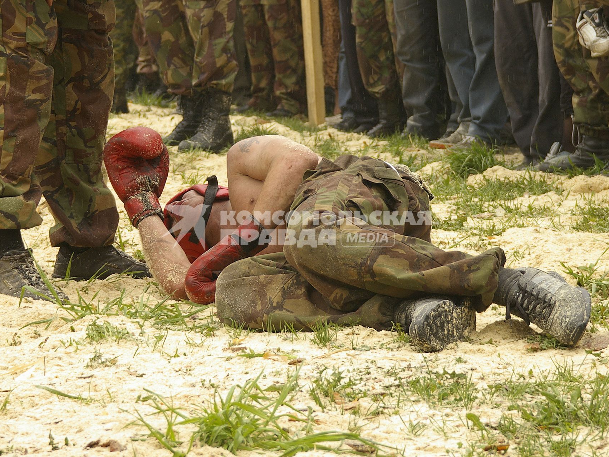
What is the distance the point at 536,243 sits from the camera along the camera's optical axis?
5945mm

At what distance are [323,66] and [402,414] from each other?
36.8ft

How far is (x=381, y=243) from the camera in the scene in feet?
12.9

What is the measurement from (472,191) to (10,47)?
3.77 metres

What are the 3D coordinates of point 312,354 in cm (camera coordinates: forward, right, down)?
(380, 2, 34)

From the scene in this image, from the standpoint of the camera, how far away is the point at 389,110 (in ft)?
37.8

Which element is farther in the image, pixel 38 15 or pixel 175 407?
pixel 38 15

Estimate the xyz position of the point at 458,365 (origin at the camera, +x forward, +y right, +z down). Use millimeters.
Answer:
(3565, 394, 350)

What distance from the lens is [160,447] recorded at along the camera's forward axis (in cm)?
280

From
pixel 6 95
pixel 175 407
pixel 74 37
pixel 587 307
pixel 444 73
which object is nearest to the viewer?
pixel 175 407

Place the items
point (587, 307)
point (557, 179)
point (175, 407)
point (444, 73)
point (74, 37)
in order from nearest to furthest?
point (175, 407)
point (587, 307)
point (74, 37)
point (557, 179)
point (444, 73)

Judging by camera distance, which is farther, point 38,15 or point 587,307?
point 38,15

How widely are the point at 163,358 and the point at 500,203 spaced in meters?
3.83

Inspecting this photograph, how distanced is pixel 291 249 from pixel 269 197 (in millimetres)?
739

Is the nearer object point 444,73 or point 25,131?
point 25,131

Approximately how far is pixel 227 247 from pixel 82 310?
2.09 ft

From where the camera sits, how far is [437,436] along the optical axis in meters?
2.91

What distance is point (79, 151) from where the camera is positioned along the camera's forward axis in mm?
5595

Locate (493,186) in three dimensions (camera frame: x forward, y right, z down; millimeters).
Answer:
(7875, 1063, -234)

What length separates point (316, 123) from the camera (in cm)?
1260

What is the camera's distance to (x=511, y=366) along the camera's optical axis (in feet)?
11.7

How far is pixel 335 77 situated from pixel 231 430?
11.3 m

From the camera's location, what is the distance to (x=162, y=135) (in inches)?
434
